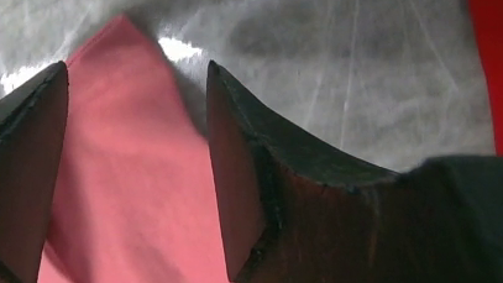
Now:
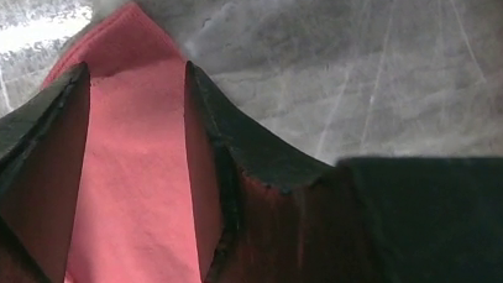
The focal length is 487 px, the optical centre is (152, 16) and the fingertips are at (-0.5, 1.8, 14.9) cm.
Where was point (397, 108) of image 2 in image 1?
[371, 115]
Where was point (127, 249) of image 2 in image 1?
[120, 248]
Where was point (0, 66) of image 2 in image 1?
[4, 66]
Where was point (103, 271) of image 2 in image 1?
[99, 270]
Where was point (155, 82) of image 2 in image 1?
[141, 85]
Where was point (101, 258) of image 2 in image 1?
[98, 257]
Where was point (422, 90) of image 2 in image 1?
[394, 97]
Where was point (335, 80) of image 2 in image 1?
[308, 86]
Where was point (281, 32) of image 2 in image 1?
[251, 37]
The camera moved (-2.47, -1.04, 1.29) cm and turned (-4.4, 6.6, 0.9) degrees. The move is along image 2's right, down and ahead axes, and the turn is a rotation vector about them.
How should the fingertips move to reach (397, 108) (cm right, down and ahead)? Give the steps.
In image 1: (371, 115)
Lens distortion: small
With the camera's turn undone = (371, 115) rotated by (4.4, -6.6, -0.9) degrees = (306, 70)
Disparity in x = 306 - 397 = -91 px
Pixels from centre = 306 - 152 = 154 px
Depth = (focal length * move right - pixels from centre * move ahead) / disparity = (487 * (-2.47) - 154 * 1.29) / (-91) = (-1202.89 - 198.66) / (-91) = -1401.55 / (-91) = 15.4 cm
Right of the camera = (x - centre x) * depth / focal length = (397 - 152) * 15.4 / 487 = 7.7 cm
Down from the camera = (y - centre y) * depth / focal length = (108 - 16) * 15.4 / 487 = 2.9 cm
From the fingertips = (right, down, depth) - fingertips = (7.7, 2.9, 15.4) - (-0.5, 1.8, 14.9) = (8.2, 1.1, 0.5) cm
If I closed now, would that point be between the fingertips? no
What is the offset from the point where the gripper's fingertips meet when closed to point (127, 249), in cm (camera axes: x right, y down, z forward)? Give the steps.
In image 1: (120, 248)
Lens distortion: small
With the camera's turn undone = (120, 248) rotated by (4.4, -6.6, -0.9) degrees = (68, 207)
Disparity in x = 68 - 127 = -59 px
Pixels from centre = 68 - 152 = -84 px
Depth = (focal length * move right - pixels from centre * move ahead) / disparity = (487 * (-2.47) - (-84) * 1.29) / (-59) = (-1202.89 - (-108.36)) / (-59) = -1094.53 / (-59) = 18.6 cm
Right of the camera = (x - centre x) * depth / focal length = (127 - 152) * 18.6 / 487 = -1.0 cm
Down from the camera = (y - centre y) * depth / focal length = (249 - 16) * 18.6 / 487 = 8.9 cm
From the fingertips = (right, down, depth) - fingertips = (-1.0, 8.9, 18.6) - (-0.5, 1.8, 14.9) = (-0.5, 7.1, 3.7) cm
If I closed now, would that point be between the fingertips? no
